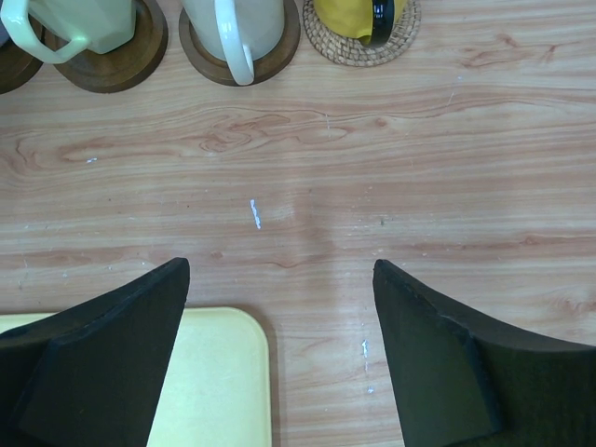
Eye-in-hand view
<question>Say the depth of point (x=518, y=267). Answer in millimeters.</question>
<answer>298 millimeters</answer>
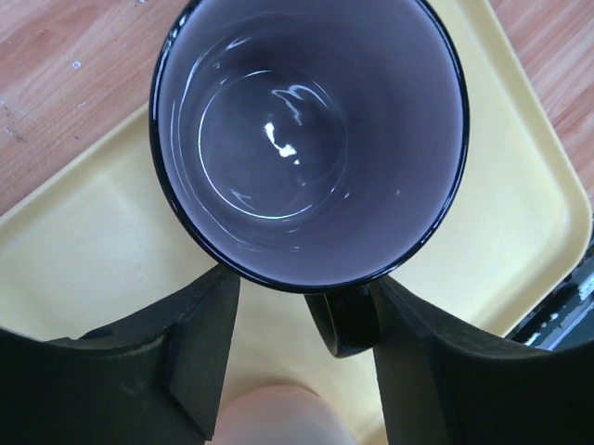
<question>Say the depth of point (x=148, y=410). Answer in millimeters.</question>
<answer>67 millimeters</answer>
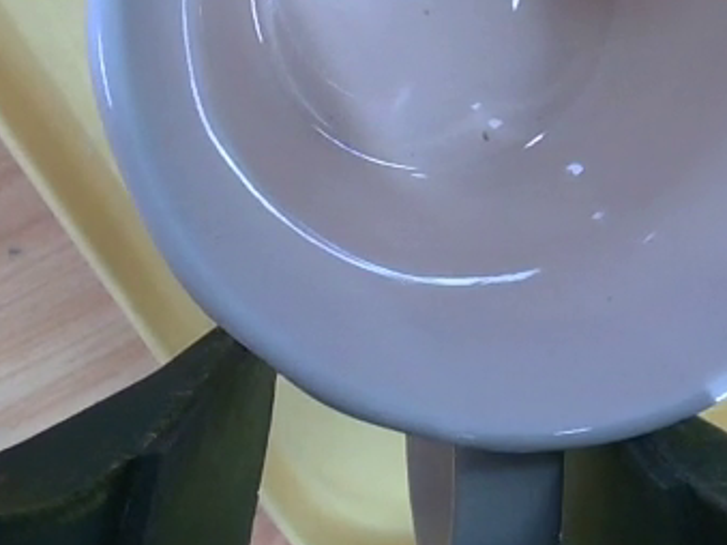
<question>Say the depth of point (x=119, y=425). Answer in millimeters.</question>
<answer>95 millimeters</answer>
